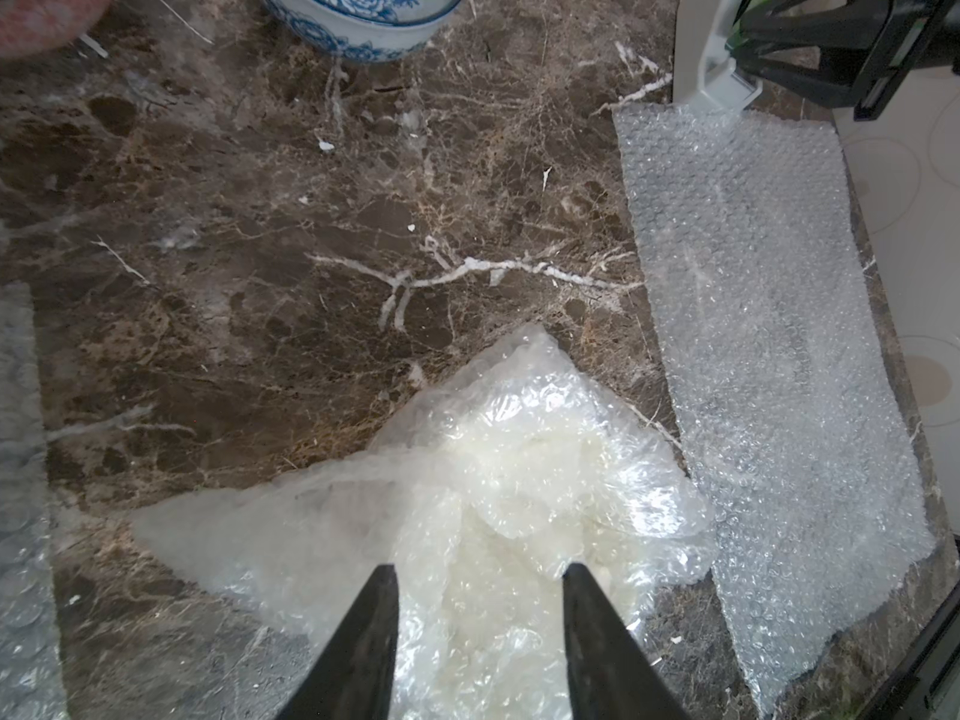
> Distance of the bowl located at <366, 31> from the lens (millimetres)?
The bowl located at <366, 31> sits about 170 mm away.
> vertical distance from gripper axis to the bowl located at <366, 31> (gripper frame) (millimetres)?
The bowl located at <366, 31> is 127 mm up.
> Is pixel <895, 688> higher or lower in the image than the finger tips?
Pixel <895, 688> is lower in the image.
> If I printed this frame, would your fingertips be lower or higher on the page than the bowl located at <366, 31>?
The fingertips are lower in the frame.
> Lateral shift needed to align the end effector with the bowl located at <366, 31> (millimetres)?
That's 47 mm left.
